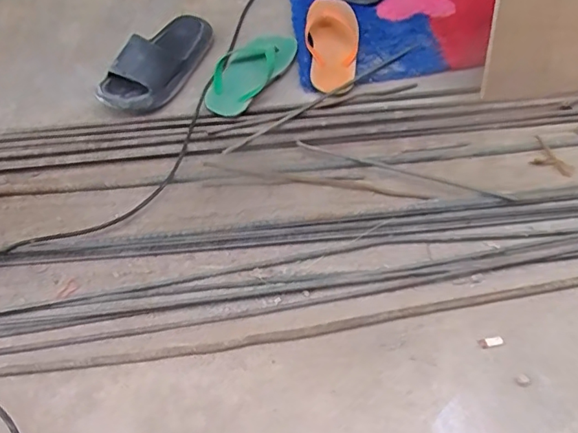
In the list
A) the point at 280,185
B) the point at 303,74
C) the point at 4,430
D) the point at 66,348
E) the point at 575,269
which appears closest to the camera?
the point at 4,430

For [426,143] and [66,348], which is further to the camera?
[426,143]

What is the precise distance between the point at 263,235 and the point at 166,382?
23.3 cm

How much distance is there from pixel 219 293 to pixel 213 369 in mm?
104

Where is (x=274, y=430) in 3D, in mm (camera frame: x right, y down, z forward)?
(-16, 237, 566)

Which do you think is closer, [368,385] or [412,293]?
[368,385]

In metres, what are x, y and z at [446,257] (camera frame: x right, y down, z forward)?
(0.219, 0.057, 0.711)

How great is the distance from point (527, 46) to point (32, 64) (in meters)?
0.931

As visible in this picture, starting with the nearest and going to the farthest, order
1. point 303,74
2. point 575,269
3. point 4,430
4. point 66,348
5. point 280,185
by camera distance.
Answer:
point 4,430 → point 66,348 → point 575,269 → point 280,185 → point 303,74

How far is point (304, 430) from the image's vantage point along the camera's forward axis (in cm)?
56.7

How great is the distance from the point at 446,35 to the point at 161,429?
89.4 cm

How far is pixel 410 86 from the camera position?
0.969 m

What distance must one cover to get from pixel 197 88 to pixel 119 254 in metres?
0.393

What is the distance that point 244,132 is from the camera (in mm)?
869

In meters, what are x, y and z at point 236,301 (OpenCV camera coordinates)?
(-0.068, 0.110, 0.664)

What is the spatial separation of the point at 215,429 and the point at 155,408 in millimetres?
75

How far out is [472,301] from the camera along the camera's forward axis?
670mm

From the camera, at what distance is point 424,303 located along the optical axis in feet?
2.194

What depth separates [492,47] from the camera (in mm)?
918

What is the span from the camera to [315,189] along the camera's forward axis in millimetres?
798

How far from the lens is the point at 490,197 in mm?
788

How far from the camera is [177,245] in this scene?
2.337ft

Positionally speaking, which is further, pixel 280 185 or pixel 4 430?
pixel 280 185
